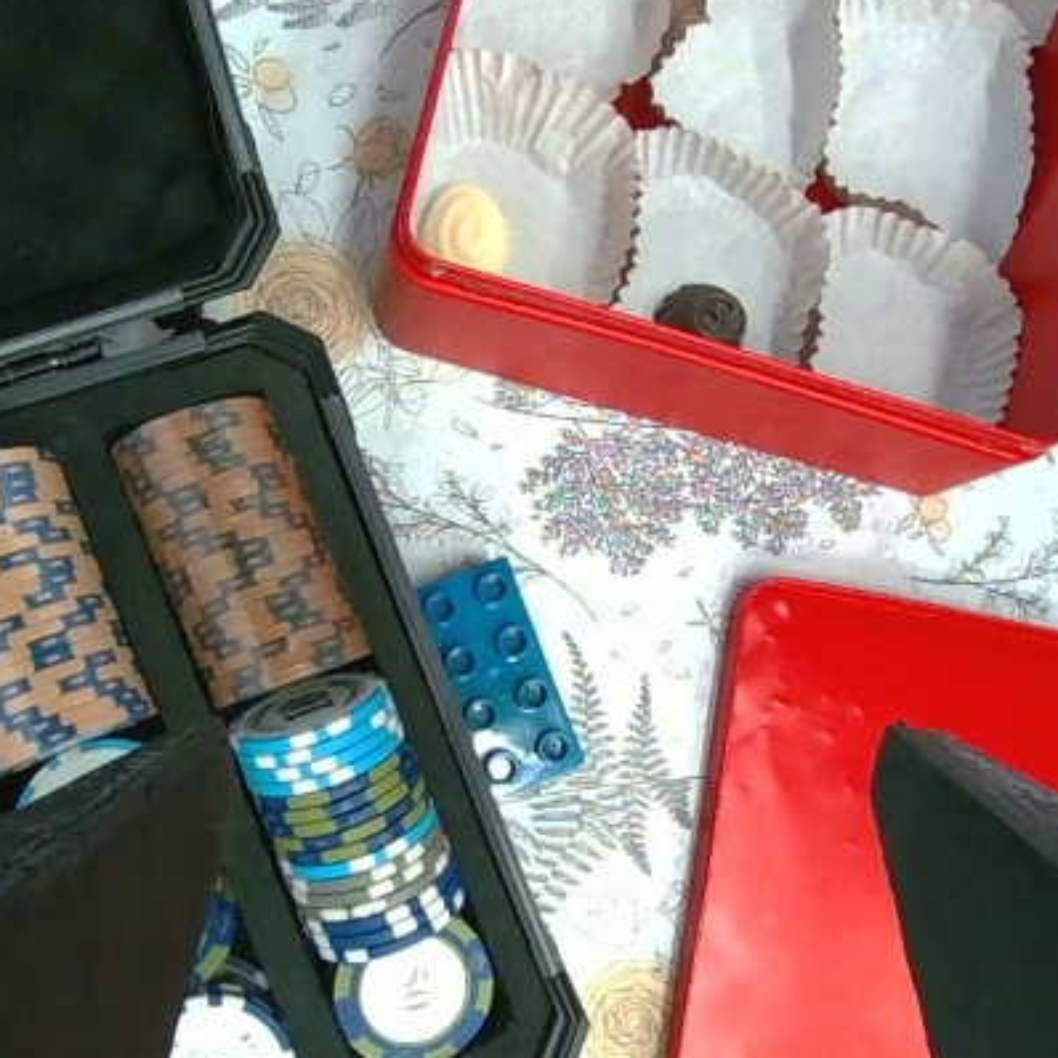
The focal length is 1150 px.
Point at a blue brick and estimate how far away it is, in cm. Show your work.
Position in the image: (503, 665)
Endpoints: (459, 570), (542, 783)
Span in the image = √((542 - 459)² + (783 - 570)²) = 229 px
True span ≈ 6.5 cm
Depth = focal length × true span / span in the image = 1150 × 6.5 / 229 = 32.6 cm
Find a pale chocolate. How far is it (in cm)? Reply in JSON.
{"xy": [466, 224], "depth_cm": 33.6}
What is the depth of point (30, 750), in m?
0.248
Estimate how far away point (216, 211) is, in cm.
28.1
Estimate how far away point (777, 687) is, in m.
0.364
